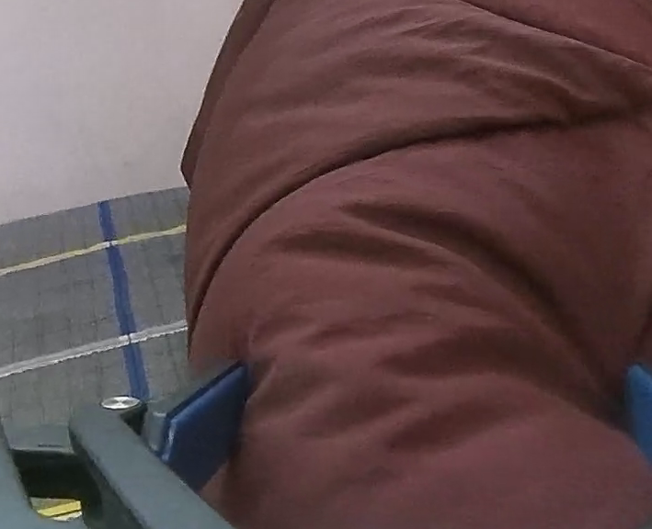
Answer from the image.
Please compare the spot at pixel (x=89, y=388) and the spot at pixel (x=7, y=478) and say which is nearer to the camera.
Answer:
The spot at pixel (x=7, y=478)
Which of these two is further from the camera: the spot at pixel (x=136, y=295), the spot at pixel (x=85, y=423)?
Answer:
The spot at pixel (x=136, y=295)
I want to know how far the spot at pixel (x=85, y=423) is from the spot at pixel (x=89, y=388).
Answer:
7.9 inches
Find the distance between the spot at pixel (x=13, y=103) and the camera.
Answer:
17.9 inches
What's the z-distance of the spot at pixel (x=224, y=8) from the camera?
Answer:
18.5 inches
